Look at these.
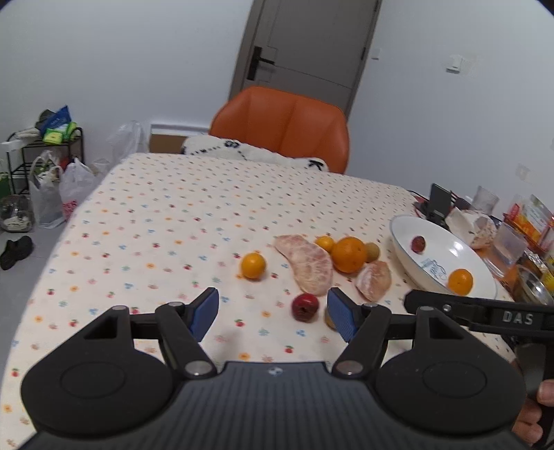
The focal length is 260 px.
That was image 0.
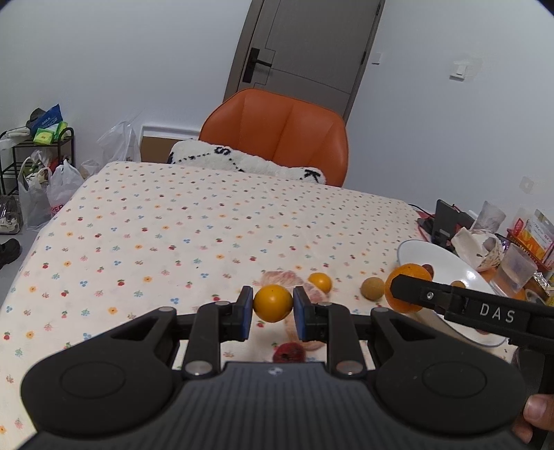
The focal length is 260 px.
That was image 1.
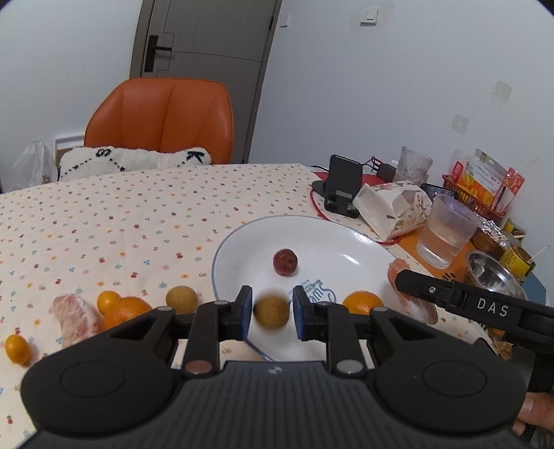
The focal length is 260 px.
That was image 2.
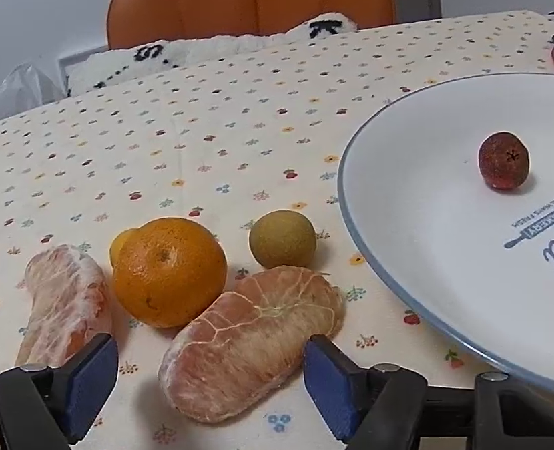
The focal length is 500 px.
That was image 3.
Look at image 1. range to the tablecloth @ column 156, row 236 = 266 mm.
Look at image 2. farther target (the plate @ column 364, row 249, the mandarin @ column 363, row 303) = The plate.
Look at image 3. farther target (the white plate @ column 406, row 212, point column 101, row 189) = Point column 101, row 189.
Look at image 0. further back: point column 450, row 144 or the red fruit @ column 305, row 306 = Point column 450, row 144.
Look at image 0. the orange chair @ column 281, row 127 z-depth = 856 mm.
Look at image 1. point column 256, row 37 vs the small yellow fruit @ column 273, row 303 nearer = The small yellow fruit @ column 273, row 303.
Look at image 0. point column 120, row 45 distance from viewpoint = 1076 mm.
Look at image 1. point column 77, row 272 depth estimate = 186 mm.
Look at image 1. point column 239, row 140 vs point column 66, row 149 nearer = Point column 239, row 140.
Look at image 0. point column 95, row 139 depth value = 1374 mm.
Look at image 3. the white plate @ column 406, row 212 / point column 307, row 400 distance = 88 mm.
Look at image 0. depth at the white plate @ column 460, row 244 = 374 mm.
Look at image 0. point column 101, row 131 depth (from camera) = 1359 mm.
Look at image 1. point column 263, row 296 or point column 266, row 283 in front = Point column 263, row 296.
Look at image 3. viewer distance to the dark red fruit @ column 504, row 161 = 210 mm.
